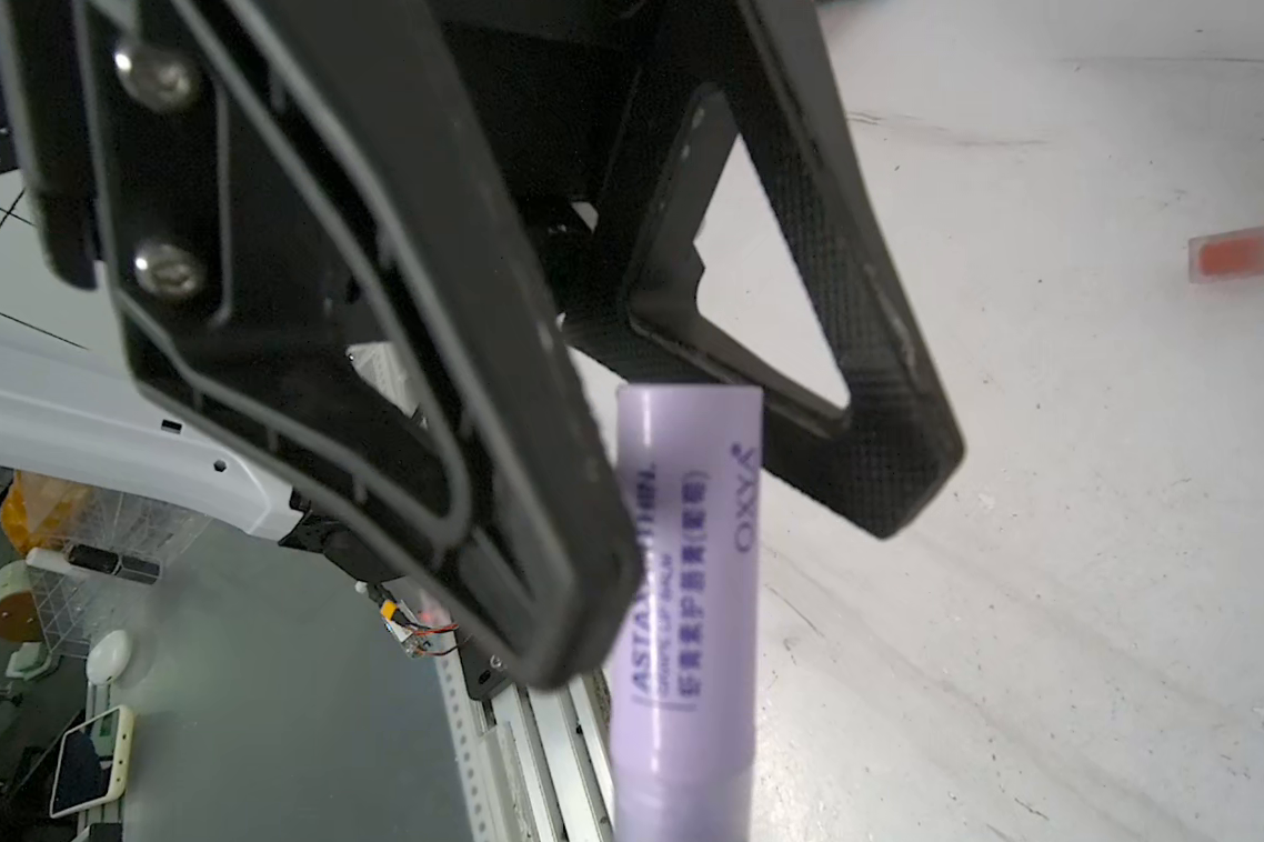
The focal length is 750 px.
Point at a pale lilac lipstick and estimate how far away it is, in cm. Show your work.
Location: (685, 614)
Endpoints: (610, 755), (755, 759)
Size in pixels = √((755 − 610)² + (759 − 755)²) = 145 px
Physical size ≈ 1.5 cm
Depth = focal length × physical size ÷ size in pixels = 750 × 1.5 ÷ 145 = 7.8 cm
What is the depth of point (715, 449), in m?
0.076
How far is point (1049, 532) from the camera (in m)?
0.333
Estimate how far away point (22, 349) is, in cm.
30.3
